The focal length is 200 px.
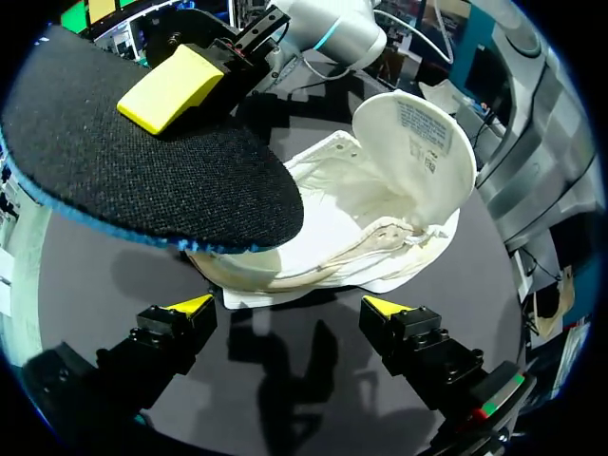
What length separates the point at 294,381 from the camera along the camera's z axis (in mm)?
149

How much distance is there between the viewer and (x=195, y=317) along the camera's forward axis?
0.073 metres

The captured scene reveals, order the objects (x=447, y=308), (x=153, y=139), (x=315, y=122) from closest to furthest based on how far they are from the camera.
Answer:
(x=153, y=139) → (x=447, y=308) → (x=315, y=122)

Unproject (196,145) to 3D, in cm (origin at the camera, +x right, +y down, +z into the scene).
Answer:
(-3.7, -3.0, 6.2)

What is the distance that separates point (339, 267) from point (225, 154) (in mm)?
86

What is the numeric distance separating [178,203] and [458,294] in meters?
0.297

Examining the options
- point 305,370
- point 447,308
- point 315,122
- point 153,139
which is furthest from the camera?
point 315,122

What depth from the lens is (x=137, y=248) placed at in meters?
0.195

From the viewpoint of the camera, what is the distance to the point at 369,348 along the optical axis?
0.166 meters

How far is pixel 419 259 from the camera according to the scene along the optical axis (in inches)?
6.33

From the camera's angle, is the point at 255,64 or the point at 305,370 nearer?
the point at 255,64

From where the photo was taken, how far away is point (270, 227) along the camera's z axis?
0.074m

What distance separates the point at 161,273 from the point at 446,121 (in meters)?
0.271

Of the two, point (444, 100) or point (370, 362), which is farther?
point (444, 100)

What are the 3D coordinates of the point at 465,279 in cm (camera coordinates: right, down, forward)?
(23.2, 7.2, 19.9)

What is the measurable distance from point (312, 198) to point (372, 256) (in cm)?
7.5

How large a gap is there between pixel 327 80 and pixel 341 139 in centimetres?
44.8

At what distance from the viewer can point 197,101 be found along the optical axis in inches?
2.55

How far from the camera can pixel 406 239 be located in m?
0.118

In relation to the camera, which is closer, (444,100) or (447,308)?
(447,308)

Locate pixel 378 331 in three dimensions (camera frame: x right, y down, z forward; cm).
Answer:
(4.0, 5.1, 8.3)

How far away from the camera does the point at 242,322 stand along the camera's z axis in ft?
0.567

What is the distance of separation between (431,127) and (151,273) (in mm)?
278
